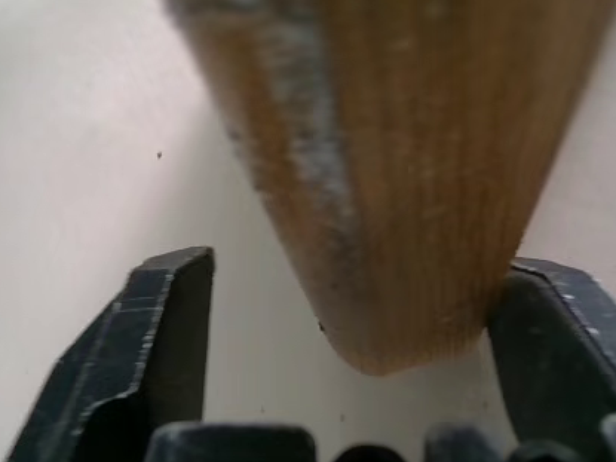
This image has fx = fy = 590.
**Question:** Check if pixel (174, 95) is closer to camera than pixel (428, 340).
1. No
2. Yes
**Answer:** 1.

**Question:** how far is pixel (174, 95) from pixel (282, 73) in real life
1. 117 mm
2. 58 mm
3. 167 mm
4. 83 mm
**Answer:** 1.

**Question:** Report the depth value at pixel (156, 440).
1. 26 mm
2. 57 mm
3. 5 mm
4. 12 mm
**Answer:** 2.

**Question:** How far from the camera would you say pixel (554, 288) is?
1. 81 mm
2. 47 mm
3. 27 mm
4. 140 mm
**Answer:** 1.

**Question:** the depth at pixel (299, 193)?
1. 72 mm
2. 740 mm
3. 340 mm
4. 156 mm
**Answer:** 1.

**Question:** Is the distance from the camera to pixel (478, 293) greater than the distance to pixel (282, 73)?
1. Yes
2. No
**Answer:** 1.

